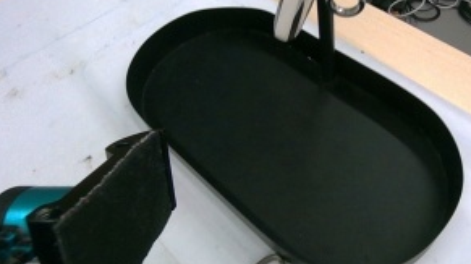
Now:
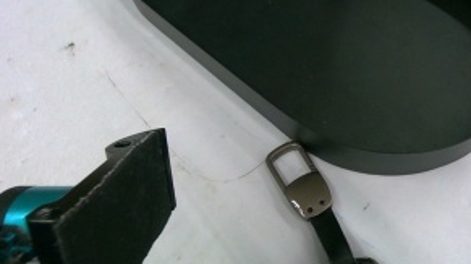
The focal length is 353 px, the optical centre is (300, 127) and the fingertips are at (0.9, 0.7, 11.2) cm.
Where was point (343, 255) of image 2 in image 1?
out of view
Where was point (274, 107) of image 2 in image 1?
[257, 227]
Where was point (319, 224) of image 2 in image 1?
out of view
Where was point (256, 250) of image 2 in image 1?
out of view
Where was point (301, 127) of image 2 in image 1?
[279, 247]
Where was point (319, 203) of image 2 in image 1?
out of view
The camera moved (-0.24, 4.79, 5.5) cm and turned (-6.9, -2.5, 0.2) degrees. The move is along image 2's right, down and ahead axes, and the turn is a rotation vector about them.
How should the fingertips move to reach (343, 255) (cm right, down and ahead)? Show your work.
In image 1: out of view, so can't triangulate
Estimated depth ≈ 15.2 cm
Right of the camera = (x - centre x) × depth / focal length = (343 - 300) × 15.2 / 353 = 1.9 cm
Down from the camera = (y - centre y) × depth / focal length = (255 - 127) × 15.2 / 353 = 5.5 cm
Offset = (right, down, depth) - fingertips = (1.9, 5.5, 15.2) - (0.9, 0.7, 11.2) = (1.0, 4.8, 4.0) cm
If I closed now, would that point be between the fingertips? no
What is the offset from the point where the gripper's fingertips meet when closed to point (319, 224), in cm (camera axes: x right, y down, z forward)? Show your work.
In image 1: out of view, so can't triangulate
Estimated depth ≈ 16.5 cm
Right of the camera = (x - centre x) × depth / focal length = (319 - 300) × 16.5 / 353 = 0.9 cm
Down from the camera = (y - centre y) × depth / focal length = (224 - 127) × 16.5 / 353 = 4.5 cm
Offset = (right, down, depth) - fingertips = (0.9, 4.5, 16.5) - (0.9, 0.7, 11.2) = (0.0, 3.8, 5.3) cm
If I closed now, would that point be between the fingertips? no
